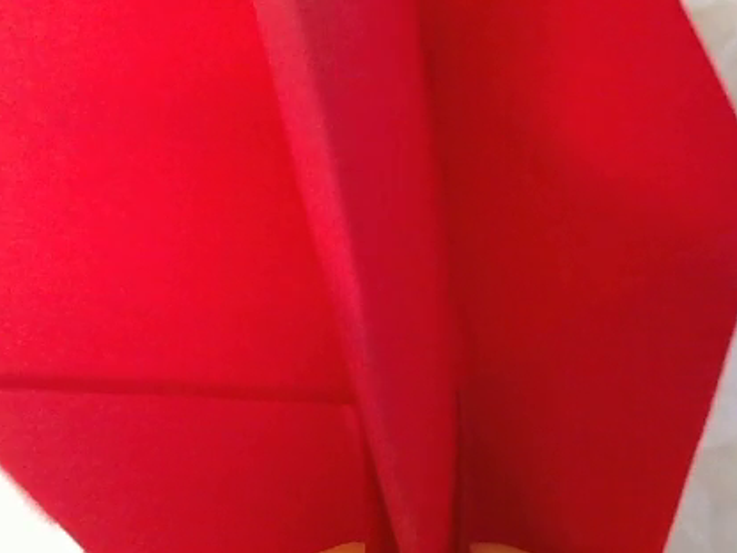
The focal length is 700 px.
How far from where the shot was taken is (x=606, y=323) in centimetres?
9.8

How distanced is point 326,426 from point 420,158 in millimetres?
42

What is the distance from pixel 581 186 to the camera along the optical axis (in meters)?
0.098

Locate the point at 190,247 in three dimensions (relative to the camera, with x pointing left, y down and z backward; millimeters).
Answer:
(26, -4, -107)

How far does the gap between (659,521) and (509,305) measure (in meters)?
0.039

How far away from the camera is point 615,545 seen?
0.098 m

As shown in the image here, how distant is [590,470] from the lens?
99 millimetres

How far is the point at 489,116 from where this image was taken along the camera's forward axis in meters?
0.099

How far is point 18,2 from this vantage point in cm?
10.6

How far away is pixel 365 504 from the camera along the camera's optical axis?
10.3 centimetres

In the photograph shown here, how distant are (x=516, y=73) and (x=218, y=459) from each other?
72 mm

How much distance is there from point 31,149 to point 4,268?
18 millimetres

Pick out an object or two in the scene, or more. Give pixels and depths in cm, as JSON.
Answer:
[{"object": "paper plane", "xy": [562, 234], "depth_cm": 9.8}]

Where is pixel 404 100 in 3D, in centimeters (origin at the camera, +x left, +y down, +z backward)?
(-0.5, -2.4, -9.7)

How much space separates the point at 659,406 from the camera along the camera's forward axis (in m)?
0.098
